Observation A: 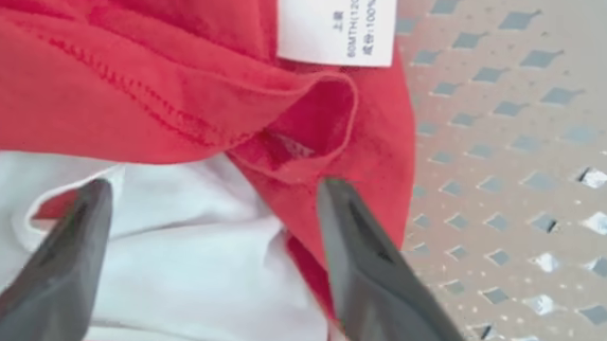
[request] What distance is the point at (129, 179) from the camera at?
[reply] ~12.6 cm
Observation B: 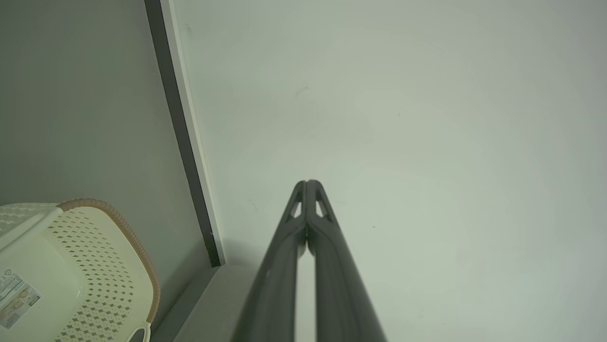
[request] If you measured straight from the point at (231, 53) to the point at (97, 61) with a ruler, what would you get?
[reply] ~26.3 cm
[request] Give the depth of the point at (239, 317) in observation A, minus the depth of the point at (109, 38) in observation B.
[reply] -30.4 cm
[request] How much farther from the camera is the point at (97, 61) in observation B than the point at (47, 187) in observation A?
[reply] 31.1 cm
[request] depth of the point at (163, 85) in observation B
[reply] ~59.2 cm
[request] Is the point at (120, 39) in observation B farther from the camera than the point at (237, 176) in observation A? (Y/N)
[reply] Y
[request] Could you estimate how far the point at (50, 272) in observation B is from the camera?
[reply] ~34.7 cm
